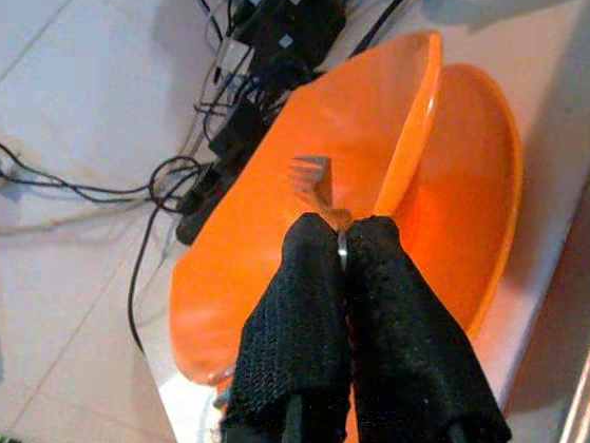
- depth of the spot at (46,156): 649 millimetres
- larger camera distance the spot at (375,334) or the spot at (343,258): The spot at (343,258)
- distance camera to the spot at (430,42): 154 millimetres
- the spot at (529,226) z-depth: 158 millimetres
